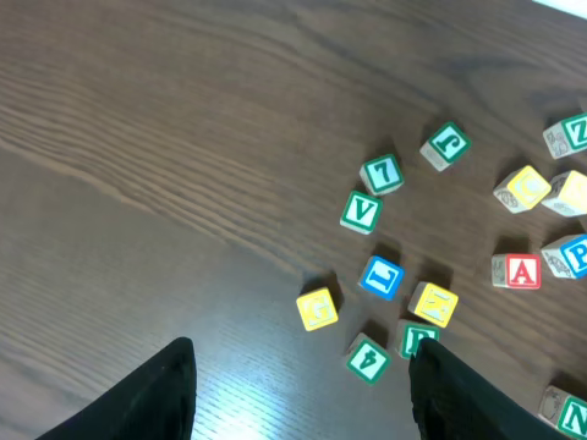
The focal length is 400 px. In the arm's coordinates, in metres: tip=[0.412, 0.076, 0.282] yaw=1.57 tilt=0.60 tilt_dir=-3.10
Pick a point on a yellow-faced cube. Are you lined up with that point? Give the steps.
Yellow-faced cube: at (314, 303)
Going straight down, the gripper lands at: (306, 299)
Gap right in the image ≈ 0.008 m
Gap up in the image ≈ -0.004 m
Image right, in the arm's axes = (cos(yaw), sin(yaw)) = (cos(1.57), sin(1.57)) = (0.001, 1.000)
Image up, in the arm's axes = (-sin(yaw), cos(yaw)) = (-1.000, 0.001)
Move = gap right * image right + gap up * image up = 0.008 * (0.001, 1.000) + (-0.004) * (-1.000, 0.001) = (0.004, 0.008) m
New position = tip + move = (0.412, 0.076) + (0.004, 0.008) = (0.416, 0.084) m
Length of the move = sqrt(0.004^2 + 0.008^2) = 0.009 m
Lined up (within 0.02 m)? 0.009 < 0.02, so yes
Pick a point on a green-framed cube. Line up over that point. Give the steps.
Green-framed cube: at (379, 171)
Going straight down, the gripper lands at: (306, 299)
Gap right in the image ≈ 0.067 m
Gap up in the image ≈ 0.115 m
Image right, in the arm's axes = (cos(yaw), sin(yaw)) = (cos(1.57), sin(1.57)) = (0.001, 1.000)
Image up, in the arm's axes = (-sin(yaw), cos(yaw)) = (-1.000, 0.001)
Move = gap right * image right + gap up * image up = 0.067 * (0.001, 1.000) + 0.115 * (-1.000, 0.001) = (-0.115, 0.067) m
New position = tip + move = (0.412, 0.076) + (-0.115, 0.067) = (0.297, 0.143) m
Length of the move = sqrt((-0.115)^2 + 0.067^2) = 0.133 m
Lined up before the move (within 0.02 m)? 0.133 >= 0.02, so no
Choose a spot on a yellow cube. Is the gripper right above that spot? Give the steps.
Yellow cube: at (434, 301)
Going straight down, the gripper lands at: (306, 299)
Gap right in the image ≈ 0.112 m
Gap up in the image ≈ -0.001 m
Image right, in the arm's axes = (cos(yaw), sin(yaw)) = (cos(1.57), sin(1.57)) = (0.001, 1.000)
Image up, in the arm's axes = (-sin(yaw), cos(yaw)) = (-1.000, 0.001)
Move = gap right * image right + gap up * image up = 0.112 * (0.001, 1.000) + (-0.001) * (-1.000, 0.001) = (0.001, 0.112) m
New position = tip + move = (0.412, 0.076) + (0.001, 0.112) = (0.413, 0.188) m
Length of the move = sqrt(0.001^2 + 0.112^2) = 0.112 m
Lined up (within 0.02 m)? 0.112 >= 0.02, so no
